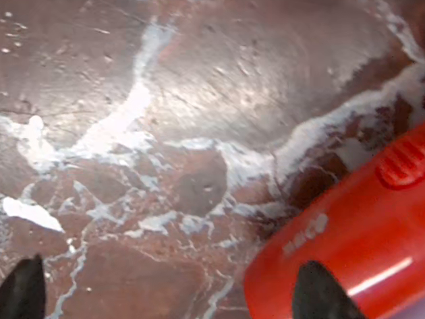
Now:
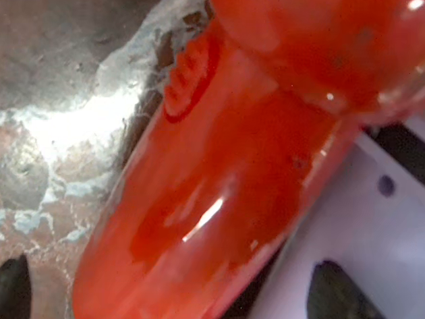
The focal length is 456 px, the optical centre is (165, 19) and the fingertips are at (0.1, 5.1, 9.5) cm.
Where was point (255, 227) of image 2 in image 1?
out of view
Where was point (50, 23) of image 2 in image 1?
[273, 88]
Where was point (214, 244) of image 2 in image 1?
[405, 275]
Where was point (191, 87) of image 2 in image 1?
[419, 170]
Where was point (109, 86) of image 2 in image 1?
[300, 141]
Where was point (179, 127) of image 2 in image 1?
[396, 192]
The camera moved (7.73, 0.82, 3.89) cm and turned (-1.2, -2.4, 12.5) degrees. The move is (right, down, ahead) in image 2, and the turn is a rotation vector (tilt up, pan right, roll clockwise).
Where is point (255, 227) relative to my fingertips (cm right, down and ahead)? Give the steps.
In image 1: out of view, so can't triangulate
Depth ≈ 8.7 cm
Right of the camera ≈ 1.7 cm
Down from the camera ≈ 3.7 cm
From the fingertips = (right, down, depth) − fingertips = (1.7, 3.7, 8.7) − (0.1, 5.1, 9.5) = (1.6, -1.4, -0.8) cm
Would closing now pinch that exact spot? maybe
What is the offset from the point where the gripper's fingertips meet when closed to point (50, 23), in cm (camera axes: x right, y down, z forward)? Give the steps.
In image 1: (273, 88)
Lens distortion: small
With the camera's turn undone = (273, 88) rotated by (1.2, 2.4, -12.5) degrees = (304, 52)
Parallax in x = 304 − 50 = 254 px
Pixels from centre = 304 − 165 = 139 px
Depth = (focal length × move right − pixels from centre × move ahead) / parallax = (456 × 7.73 − 139 × 3.89) / 254 = (3524.88 − 540.71) / 254 = 2984.17 / 254 = 11.7 cm
Right of the camera = (x − centre x) × depth / focal length = (50 − 165) × 11.7 / 456 = -3.0 cm
Down from the camera = (y − centre y) × depth / focal length = (23 − 19) × 11.7 / 456 = 0.1 cm
From the fingertips = (right, down, depth) − fingertips = (-3.0, 0.1, 11.7) − (0.1, 5.1, 9.5) = (-3.1, -5.0, 2.2) cm
Would closing now pinch that exact spot? no
